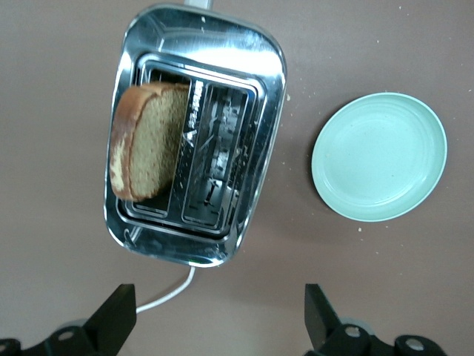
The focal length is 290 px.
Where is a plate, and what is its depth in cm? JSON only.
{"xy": [381, 151], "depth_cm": 44.2}
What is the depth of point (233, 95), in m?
0.261
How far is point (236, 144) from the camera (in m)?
0.271
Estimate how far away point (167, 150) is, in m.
0.290
